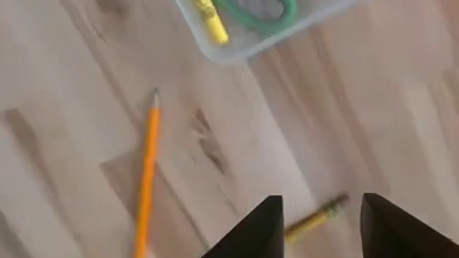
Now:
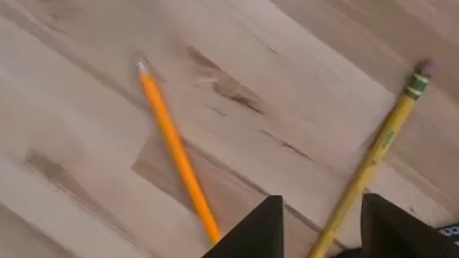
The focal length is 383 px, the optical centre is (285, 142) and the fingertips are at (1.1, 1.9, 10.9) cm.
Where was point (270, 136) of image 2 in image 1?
[221, 193]
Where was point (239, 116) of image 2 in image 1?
[207, 170]
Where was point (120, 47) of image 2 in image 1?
[145, 79]
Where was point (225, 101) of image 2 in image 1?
[203, 155]
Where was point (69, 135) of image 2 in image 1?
[58, 115]
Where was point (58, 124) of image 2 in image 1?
[54, 102]
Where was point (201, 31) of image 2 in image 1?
[211, 101]
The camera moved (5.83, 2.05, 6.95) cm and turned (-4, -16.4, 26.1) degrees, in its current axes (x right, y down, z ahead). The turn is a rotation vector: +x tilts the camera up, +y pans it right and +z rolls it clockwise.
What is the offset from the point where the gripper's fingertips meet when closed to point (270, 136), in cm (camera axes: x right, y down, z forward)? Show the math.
In image 1: (221, 193)
Lens distortion: small
With the camera's turn undone = (221, 193) rotated by (4, 16.4, -26.1) degrees = (351, 165)
Disparity in x = 351 − 270 = 81 px
Pixels from centre = 351 − 285 = 66 px
Depth = (focal length × move right − pixels from centre × move ahead) ÷ disparity = (383 × 5.83 − 66 × 6.95) ÷ 81 = (2232.89 − 458.7) ÷ 81 = 1774.19 ÷ 81 = 21.9 cm
Right of the camera = (x − centre x) × depth ÷ focal length = (270 − 285) × 21.9 ÷ 383 = -0.9 cm
Down from the camera = (y − centre y) × depth ÷ focal length = (136 − 142) × 21.9 ÷ 383 = -0.3 cm
From the fingertips = (right, down, depth) − fingertips = (-0.9, -0.3, 21.9) − (1.1, 1.9, 10.9) = (-2.0, -2.2, 11.0) cm
Between the fingers? no
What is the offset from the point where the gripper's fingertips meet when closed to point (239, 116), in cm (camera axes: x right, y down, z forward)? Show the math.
In image 1: (207, 170)
Lens distortion: small
With the camera's turn undone = (207, 170) rotated by (4, 16.4, -26.1) degrees = (328, 150)
Disparity in x = 328 − 239 = 89 px
Pixels from centre = 328 − 285 = 43 px
Depth = (focal length × move right − pixels from centre × move ahead) ÷ disparity = (383 × 5.83 − 43 × 6.95) ÷ 89 = (2232.89 − 298.85) ÷ 89 = 1934.04 ÷ 89 = 21.7 cm
Right of the camera = (x − centre x) × depth ÷ focal length = (239 − 285) × 21.7 ÷ 383 = -2.6 cm
Down from the camera = (y − centre y) × depth ÷ focal length = (116 − 142) × 21.7 ÷ 383 = -1.5 cm
From the fingertips = (right, down, depth) − fingertips = (-2.6, -1.5, 21.7) − (1.1, 1.9, 10.9) = (-3.7, -3.4, 10.8) cm
Between the fingers? no
